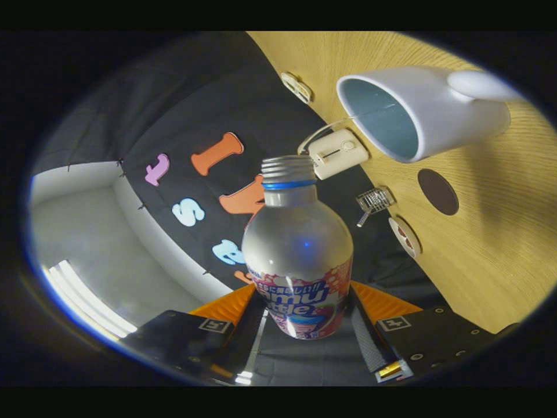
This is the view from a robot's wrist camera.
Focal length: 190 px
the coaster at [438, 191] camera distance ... 8 in
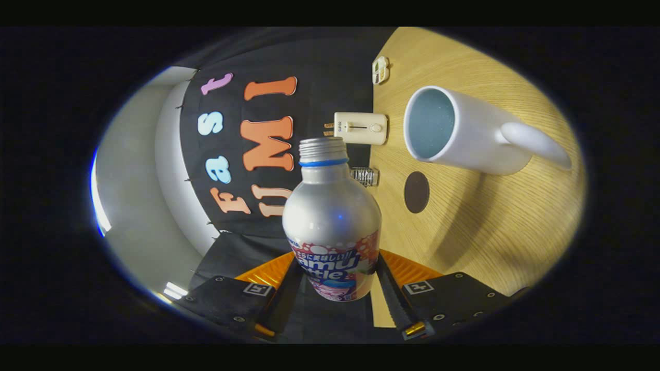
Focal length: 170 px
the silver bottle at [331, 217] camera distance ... 3 in
